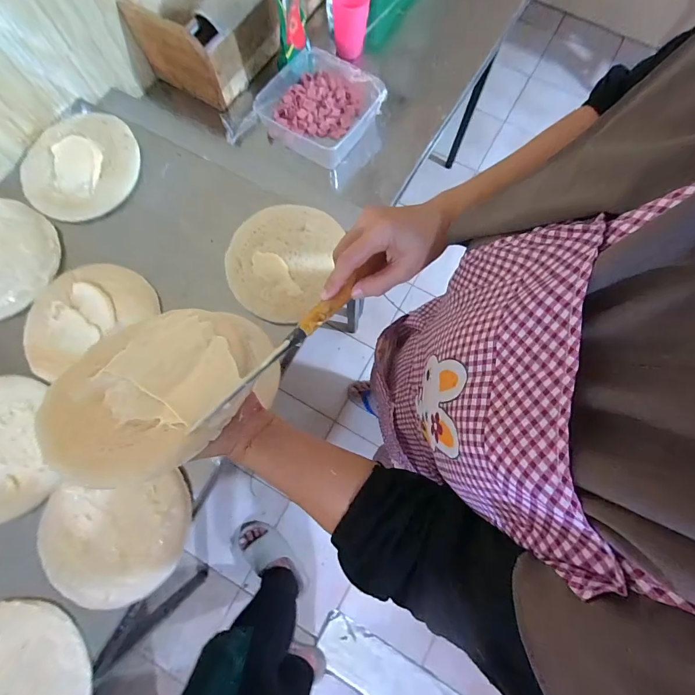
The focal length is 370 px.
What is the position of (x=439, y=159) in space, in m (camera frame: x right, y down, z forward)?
(0.387, -0.788, 1.538)

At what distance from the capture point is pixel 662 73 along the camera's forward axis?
0.643 feet

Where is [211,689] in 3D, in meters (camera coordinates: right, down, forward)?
(-0.229, 0.575, 0.617)

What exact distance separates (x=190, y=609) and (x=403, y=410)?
118.4cm

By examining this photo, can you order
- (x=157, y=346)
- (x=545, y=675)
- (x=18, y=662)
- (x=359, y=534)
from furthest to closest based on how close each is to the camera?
(x=18, y=662), (x=157, y=346), (x=359, y=534), (x=545, y=675)

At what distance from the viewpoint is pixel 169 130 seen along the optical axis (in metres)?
0.692

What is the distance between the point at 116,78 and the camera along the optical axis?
29.55 inches

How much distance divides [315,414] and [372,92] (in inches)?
37.76

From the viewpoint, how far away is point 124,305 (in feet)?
1.905

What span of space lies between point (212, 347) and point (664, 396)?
346mm

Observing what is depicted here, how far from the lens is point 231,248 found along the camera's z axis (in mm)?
597

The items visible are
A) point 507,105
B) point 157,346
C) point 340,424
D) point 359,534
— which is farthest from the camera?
point 507,105

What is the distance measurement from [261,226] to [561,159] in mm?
470

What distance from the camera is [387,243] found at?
32.3 centimetres

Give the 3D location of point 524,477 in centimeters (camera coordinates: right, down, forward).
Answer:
(7.9, 5.8, 16.4)

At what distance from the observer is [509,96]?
1734mm

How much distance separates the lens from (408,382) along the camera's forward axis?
421 millimetres

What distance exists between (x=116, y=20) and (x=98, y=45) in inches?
2.46

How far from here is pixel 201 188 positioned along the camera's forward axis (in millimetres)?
625

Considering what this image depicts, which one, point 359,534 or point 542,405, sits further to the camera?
point 359,534

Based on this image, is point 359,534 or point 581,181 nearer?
point 581,181

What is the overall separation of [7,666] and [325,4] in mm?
1318

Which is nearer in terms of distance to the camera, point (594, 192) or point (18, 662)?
point (594, 192)
